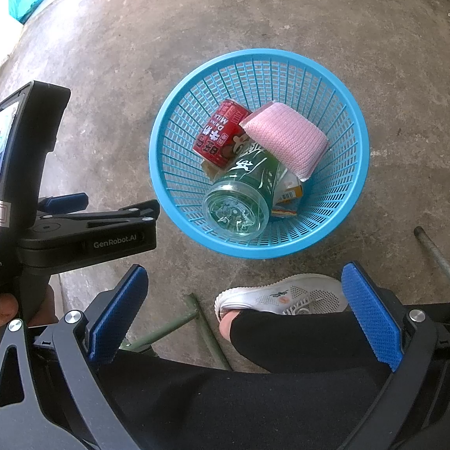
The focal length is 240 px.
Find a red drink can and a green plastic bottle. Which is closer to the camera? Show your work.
Red drink can: pixel (220, 139), depth ≈ 31.1 cm
Green plastic bottle: pixel (238, 203), depth ≈ 23.4 cm
Comparison: 23.4 < 31.1
Answer: green plastic bottle
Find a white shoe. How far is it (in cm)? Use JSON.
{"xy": [303, 293], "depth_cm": 39.1}
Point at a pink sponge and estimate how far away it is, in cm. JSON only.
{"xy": [275, 125], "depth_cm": 29.0}
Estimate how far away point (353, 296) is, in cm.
10.0
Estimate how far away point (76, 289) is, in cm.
51.5
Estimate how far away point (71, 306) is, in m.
0.514
